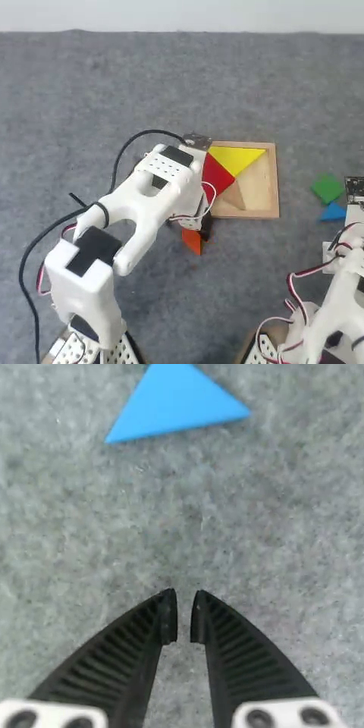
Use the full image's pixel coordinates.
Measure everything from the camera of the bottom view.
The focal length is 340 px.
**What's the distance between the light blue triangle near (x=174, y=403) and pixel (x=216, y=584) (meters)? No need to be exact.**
0.06

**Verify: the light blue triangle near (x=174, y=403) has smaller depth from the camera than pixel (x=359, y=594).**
yep

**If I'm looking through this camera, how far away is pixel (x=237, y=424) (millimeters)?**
118

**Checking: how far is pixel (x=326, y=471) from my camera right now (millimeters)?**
123

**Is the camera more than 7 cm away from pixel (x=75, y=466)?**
yep

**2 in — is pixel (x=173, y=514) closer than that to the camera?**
nope

